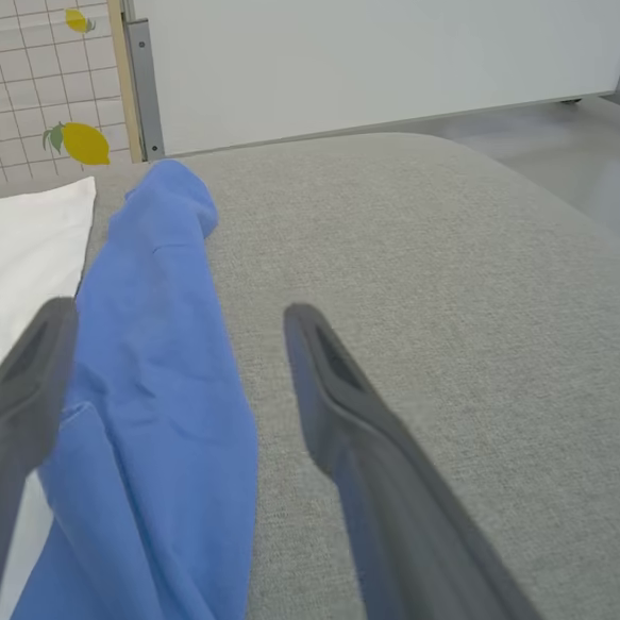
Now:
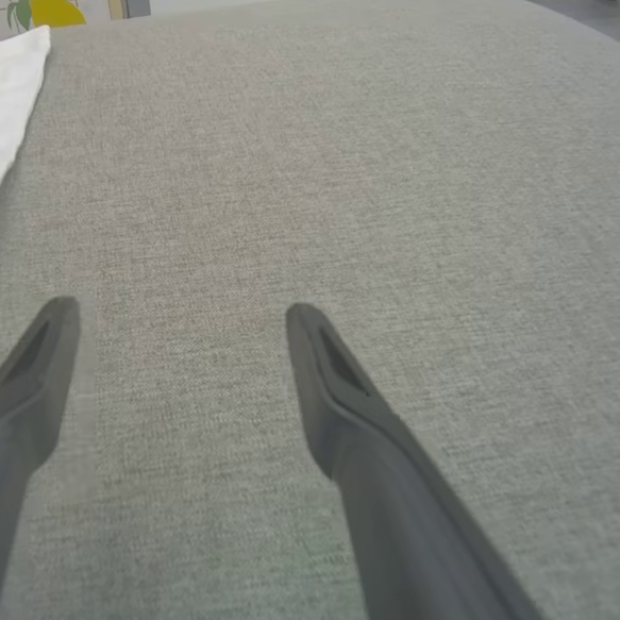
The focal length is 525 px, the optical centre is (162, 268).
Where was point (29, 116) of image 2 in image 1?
[85, 246]
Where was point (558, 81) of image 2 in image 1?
[454, 215]
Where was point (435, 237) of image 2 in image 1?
[352, 329]
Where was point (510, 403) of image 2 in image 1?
hidden
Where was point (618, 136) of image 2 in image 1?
[487, 257]
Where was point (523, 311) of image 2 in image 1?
[402, 375]
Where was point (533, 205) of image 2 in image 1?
[419, 307]
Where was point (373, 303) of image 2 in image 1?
hidden
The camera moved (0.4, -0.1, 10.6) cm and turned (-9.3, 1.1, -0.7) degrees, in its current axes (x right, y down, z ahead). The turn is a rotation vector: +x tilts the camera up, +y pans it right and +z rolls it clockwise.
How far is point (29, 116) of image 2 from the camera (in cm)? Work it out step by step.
Same point in image 1: (85, 246)
Lens distortion: small
With the camera's turn undone = (85, 246) rotated by (9.3, -1.1, 0.7) degrees = (74, 158)
Disparity in x = 74 - 29 = 45 px
Pixels from centre = 74 - 162 = -88 px
Depth = (focal length × move right - pixels from centre × move ahead) / disparity = (525 × 0.4 - (-88) × 10.6) / 45 = (210 - (-932.8)) / 45 = 1142.8 / 45 = 25.4 cm
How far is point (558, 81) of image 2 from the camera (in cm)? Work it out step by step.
Same point in image 1: (454, 215)
Lens distortion: too large to triangulate
Estimated depth ≈ 25.1 cm
